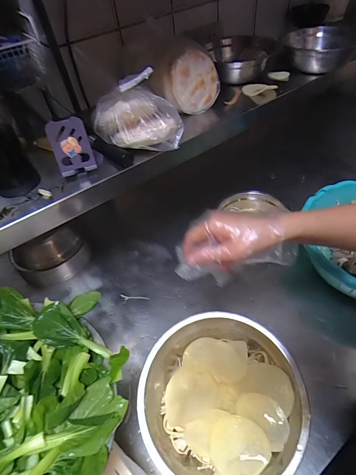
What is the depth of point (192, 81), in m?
0.543
